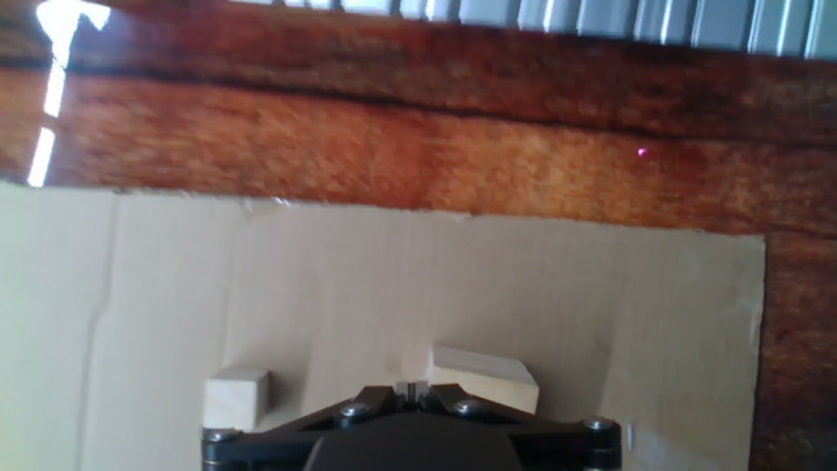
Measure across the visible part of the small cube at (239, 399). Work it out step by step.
True size: about 3.6 cm
Edge pixels: (206, 397), (267, 401)
Size in pixels = sqrt((267 - 206)^2 + (401 - 397)^2) = 61 px
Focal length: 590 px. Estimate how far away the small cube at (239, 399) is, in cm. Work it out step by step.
Depth = focal length * true size / size in pixels = 590 * 3.6 / 61 = 34.8 cm
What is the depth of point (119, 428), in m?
0.382
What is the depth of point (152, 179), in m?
0.389
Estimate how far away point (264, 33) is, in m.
0.391
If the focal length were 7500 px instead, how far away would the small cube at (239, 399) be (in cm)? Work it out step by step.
Depth = focal length * true size / size in pixels = 7500 * 3.6 / 61 = 442.6 cm
